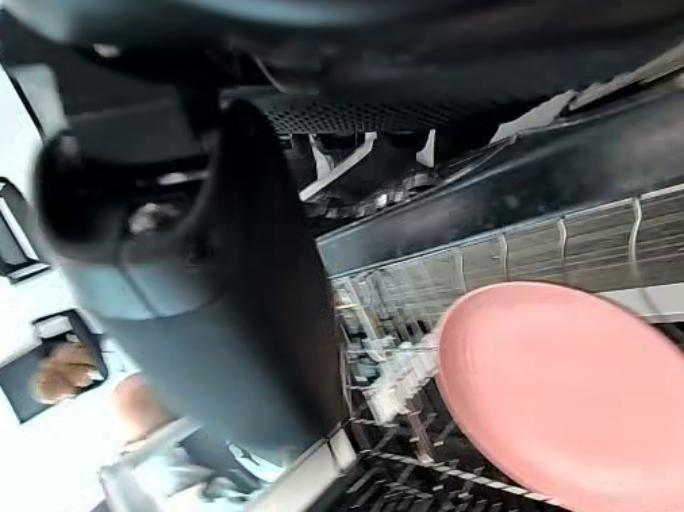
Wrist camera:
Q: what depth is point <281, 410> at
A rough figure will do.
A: About 7 cm from the camera.
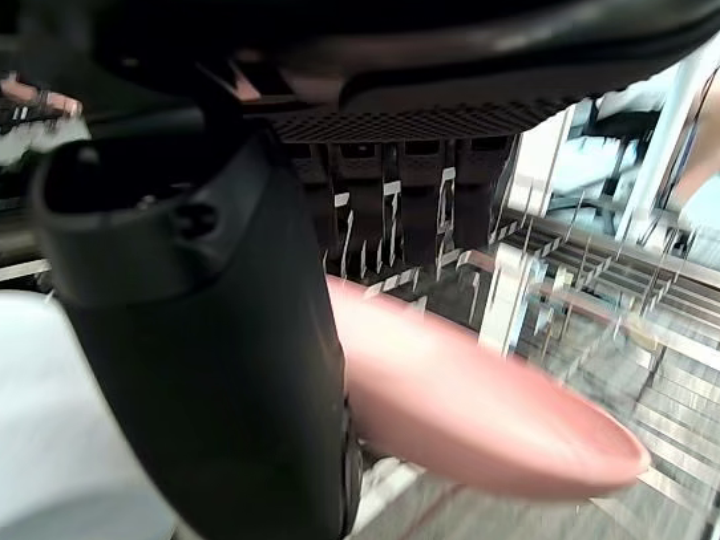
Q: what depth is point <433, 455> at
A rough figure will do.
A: About 9 cm from the camera.
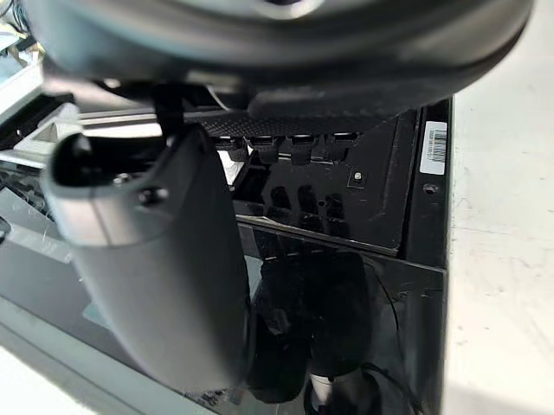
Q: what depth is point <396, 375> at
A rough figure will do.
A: About 11 cm from the camera.
